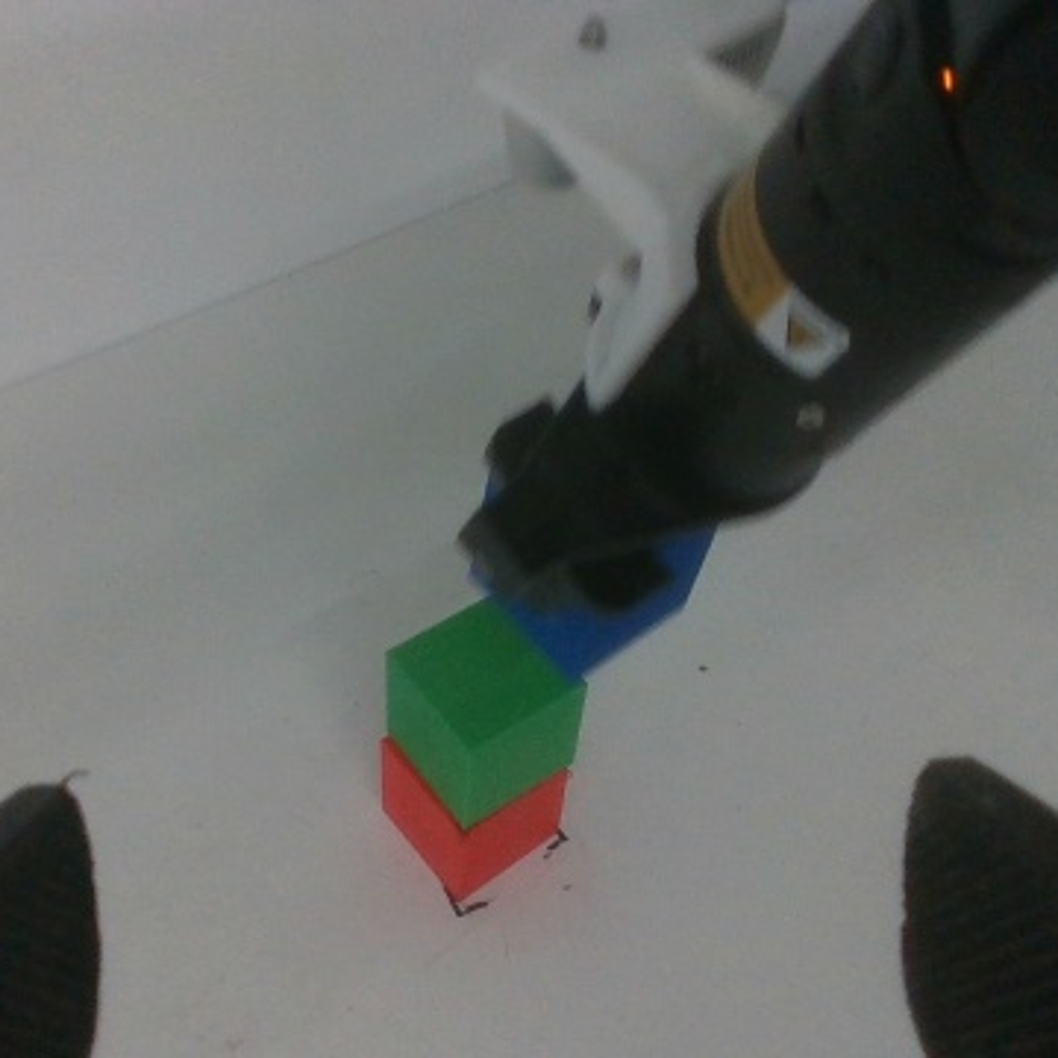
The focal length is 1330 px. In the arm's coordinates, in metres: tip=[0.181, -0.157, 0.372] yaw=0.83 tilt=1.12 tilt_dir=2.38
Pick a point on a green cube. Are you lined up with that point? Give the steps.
Green cube: pixel (486, 703)
Spot straight below the gripper: below the picture
Gap right in the picture ~ 0.014 m
Gap up in the picture ~ 0.196 m
Picture right, in the arm's axes = (cos(yaw), sin(yaw)) = (cos(0.83), sin(0.83)) = (0.675, 0.738)
Picture up, in the arm's axes = (-sin(yaw), cos(yaw)) = (-0.738, 0.675)
Move = gap right * picture right + gap up * picture up = 0.014 * (0.675, 0.738) + 0.196 * (-0.738, 0.675) = (-0.135, 0.143) m
New position = tip + move = (0.181, -0.157) + (-0.135, 0.143) = (0.046, -0.014) m
Length of the move = sqrt((-0.135)**2 + 0.143**2) = 0.197 m
Lined up (within 0.02 m)? 0.197 >= 0.02, so no
